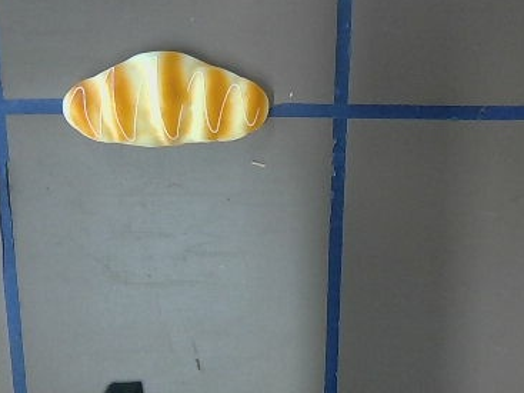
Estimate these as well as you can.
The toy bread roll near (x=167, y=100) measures 2.4 inches across.
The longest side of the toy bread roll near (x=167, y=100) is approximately 5.3 inches.
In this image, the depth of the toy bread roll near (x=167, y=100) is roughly 17.0 inches.
